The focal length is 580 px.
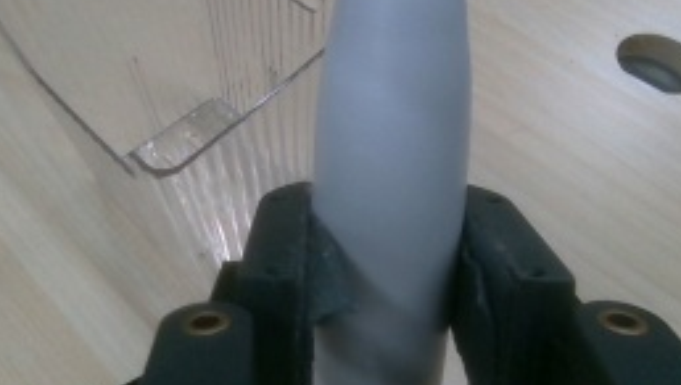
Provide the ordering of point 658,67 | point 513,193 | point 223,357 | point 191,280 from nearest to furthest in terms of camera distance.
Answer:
point 223,357 < point 191,280 < point 513,193 < point 658,67

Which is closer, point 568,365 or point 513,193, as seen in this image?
point 568,365

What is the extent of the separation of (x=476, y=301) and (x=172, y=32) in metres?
0.22

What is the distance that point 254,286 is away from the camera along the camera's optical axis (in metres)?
0.07

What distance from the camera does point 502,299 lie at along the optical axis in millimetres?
77

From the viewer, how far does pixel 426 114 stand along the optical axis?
8.1 centimetres

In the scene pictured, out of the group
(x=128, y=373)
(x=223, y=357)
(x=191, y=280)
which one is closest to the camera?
(x=223, y=357)

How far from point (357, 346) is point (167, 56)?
211 mm

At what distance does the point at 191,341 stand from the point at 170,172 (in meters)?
0.10

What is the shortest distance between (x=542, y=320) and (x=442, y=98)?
0.03 metres

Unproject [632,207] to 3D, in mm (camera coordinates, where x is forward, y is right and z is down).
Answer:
(284, 143, 7)

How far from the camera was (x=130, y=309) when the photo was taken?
245 millimetres

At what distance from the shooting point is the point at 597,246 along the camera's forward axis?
0.27 meters

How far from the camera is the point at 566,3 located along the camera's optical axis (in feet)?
1.21

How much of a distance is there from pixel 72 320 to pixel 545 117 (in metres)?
0.26

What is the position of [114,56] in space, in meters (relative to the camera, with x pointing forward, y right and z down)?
(0.245, -0.097, -0.059)

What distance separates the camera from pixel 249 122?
0.551 feet

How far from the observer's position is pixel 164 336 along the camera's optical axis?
66 mm

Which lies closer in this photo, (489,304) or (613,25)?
(489,304)

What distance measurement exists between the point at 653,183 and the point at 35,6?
290 millimetres

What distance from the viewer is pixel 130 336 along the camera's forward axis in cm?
23.9

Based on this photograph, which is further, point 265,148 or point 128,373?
point 128,373

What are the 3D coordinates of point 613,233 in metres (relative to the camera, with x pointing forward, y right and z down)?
(0.275, 0.129, 0.019)
